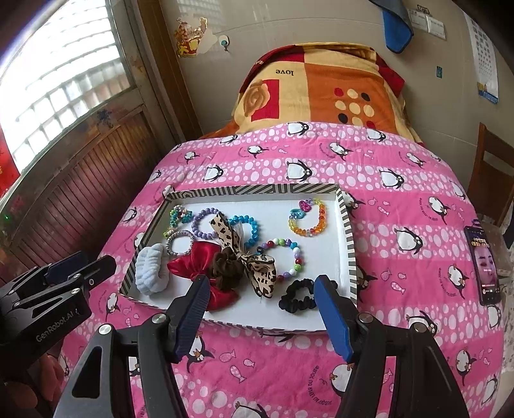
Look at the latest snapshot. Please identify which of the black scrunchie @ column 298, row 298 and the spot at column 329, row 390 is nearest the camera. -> the spot at column 329, row 390
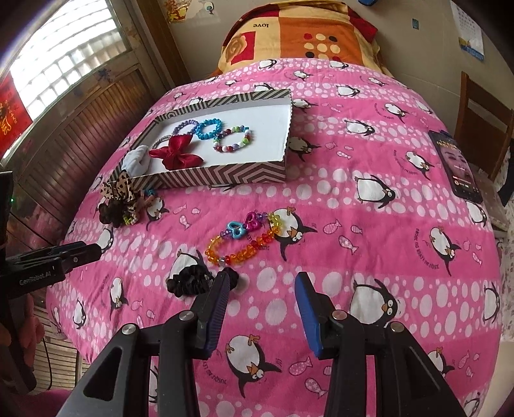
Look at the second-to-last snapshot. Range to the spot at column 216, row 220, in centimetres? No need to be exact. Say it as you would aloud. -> twenty-eight centimetres
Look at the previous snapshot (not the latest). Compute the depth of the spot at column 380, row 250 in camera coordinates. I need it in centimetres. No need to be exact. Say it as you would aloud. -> twenty-five centimetres
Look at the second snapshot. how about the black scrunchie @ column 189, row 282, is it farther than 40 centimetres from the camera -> no
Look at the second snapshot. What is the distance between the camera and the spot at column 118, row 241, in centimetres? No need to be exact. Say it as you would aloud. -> twenty-five centimetres
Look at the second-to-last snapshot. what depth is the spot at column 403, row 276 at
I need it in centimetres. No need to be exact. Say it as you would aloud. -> twenty-two centimetres
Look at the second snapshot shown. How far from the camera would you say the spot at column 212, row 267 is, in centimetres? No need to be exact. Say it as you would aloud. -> twenty centimetres
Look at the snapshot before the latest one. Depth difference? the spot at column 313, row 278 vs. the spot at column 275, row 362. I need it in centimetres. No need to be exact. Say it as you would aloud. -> six centimetres
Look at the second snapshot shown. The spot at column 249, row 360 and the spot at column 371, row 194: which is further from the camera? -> the spot at column 371, row 194
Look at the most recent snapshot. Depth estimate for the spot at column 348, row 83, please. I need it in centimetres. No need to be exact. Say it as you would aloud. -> thirty-three centimetres
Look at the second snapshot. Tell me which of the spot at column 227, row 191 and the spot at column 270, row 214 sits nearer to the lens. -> the spot at column 270, row 214
